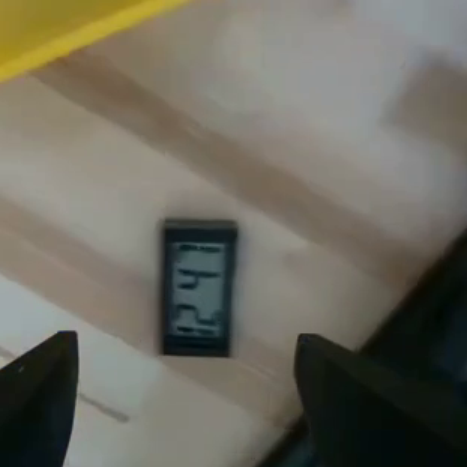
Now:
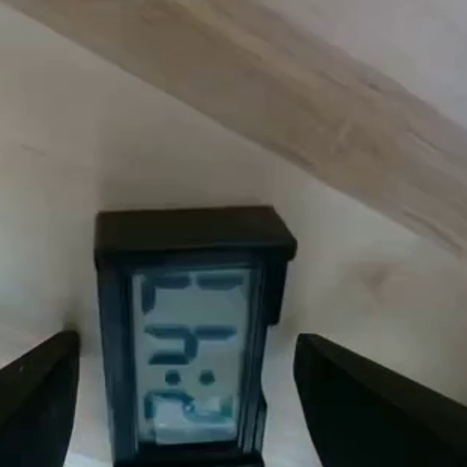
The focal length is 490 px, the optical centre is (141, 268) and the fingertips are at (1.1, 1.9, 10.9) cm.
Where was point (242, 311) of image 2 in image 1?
[221, 265]
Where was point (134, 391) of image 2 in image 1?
[171, 301]
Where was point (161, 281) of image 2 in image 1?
[184, 246]
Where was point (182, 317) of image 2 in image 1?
[193, 265]
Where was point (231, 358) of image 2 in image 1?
[217, 289]
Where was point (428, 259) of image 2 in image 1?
[313, 251]
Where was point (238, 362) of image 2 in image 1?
[220, 292]
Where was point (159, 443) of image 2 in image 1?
[181, 333]
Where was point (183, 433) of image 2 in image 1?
[193, 328]
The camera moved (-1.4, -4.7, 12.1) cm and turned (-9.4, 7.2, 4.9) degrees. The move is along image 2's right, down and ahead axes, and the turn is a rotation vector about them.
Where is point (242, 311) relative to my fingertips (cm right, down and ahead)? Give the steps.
Same point in image 1: (221, 265)
Lens distortion: small
Without the rotation = (221, 265) rotated by (9.4, -7.2, -4.9) degrees = (155, 180)
Shift in y = 180 − 311 = -131 px
Pixels from centre = 180 − 268 = -88 px
Depth = (focal length × move down − pixels from centre × move ahead) ÷ shift = (490 × (-4.7) − (-88) × 12.1) ÷ (-131) = (-2303 − (-1064.8)) ÷ (-131) = -1238.2 ÷ (-131) = 9.5 cm
Right of the camera = (x − centre x) × depth ÷ focal length = (242 − 141) × 9.5 ÷ 490 = 2.0 cm
Down from the camera = (y − centre y) × depth ÷ focal length = (311 − 268) × 9.5 ÷ 490 = 0.8 cm
From the fingertips = (right, down, depth) − fingertips = (2.0, 0.8, 9.5) − (1.1, 1.9, 10.9) = (0.9, -1.1, -1.4) cm
If I closed now, would that point be between the fingertips? maybe
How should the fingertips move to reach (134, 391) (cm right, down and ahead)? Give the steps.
Same point in image 1: (171, 301)
Lens distortion: small
Without the rotation = (171, 301) rotated by (9.4, -7.2, -4.9) degrees = (109, 220)
Shift in y = 220 − 391 = -171 px
Pixels from centre = 220 − 268 = -48 px
Depth = (focal length × move down − pixels from centre × move ahead) ÷ shift = (490 × (-4.7) − (-48) × 12.1) ÷ (-171) = (-2303 − (-580.8)) ÷ (-171) = -1722.2 ÷ (-171) = 10.1 cm
Right of the camera = (x − centre x) × depth ÷ focal length = (134 − 141) × 10.1 ÷ 490 = -0.1 cm
Down from the camera = (y − centre y) × depth ÷ focal length = (391 − 268) × 10.1 ÷ 490 = 2.5 cm
From the fingertips = (right, down, depth) − fingertips = (-0.1, 2.5, 10.1) − (1.1, 1.9, 10.9) = (-1.2, 0.6, -0.8) cm
If I closed now, would that point be between the fingertips? yes
